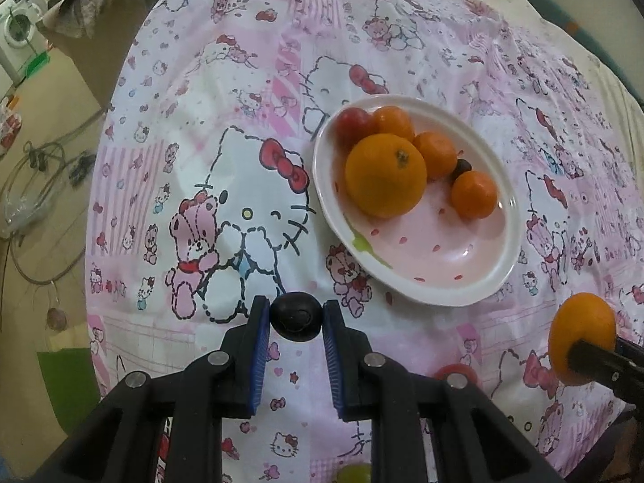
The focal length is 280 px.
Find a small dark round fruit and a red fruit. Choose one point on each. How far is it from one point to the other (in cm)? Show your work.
Small dark round fruit: at (296, 316), depth ≈ 11.4 cm
Red fruit: at (456, 373), depth ≈ 6.4 cm
Offset in the image plane ≈ 4.8 cm
Depth offset = 11.4 − 6.4 = 5.0 cm
Distance = √(offset in the image plane² + depth offset²) = √(4.8² + 5.0²) = 6.9 cm
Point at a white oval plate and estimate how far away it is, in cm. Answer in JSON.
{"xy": [418, 291], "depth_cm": 16.7}
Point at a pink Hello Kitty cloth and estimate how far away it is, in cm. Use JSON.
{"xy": [226, 174], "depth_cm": 18.1}
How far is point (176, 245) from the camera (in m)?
0.173
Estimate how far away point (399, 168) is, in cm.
16.6
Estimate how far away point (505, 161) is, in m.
0.234
